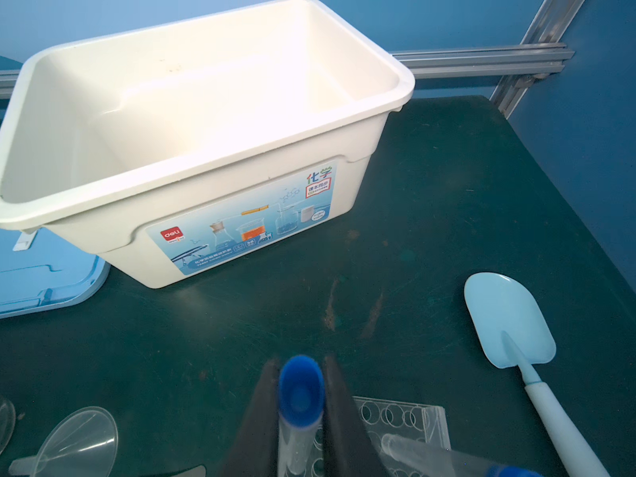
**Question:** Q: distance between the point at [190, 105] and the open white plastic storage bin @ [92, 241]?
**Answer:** 223 mm.

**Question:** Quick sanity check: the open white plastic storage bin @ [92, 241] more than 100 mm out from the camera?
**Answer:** Yes.

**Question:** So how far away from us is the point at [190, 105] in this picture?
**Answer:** 336 mm.

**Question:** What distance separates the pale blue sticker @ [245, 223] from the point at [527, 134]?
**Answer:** 524 mm.

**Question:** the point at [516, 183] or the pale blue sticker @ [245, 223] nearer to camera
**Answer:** The pale blue sticker @ [245, 223].

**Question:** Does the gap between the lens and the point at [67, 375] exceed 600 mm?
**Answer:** No.

